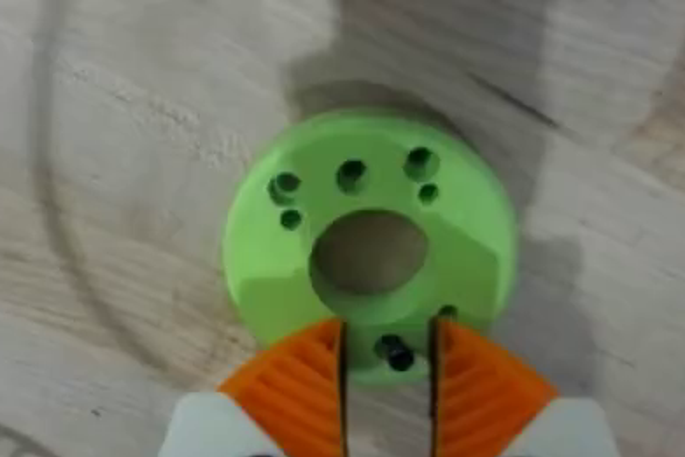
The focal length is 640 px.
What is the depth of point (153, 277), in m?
0.211
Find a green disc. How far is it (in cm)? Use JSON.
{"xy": [361, 160], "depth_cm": 17.5}
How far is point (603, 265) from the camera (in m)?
0.215
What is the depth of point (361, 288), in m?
0.211
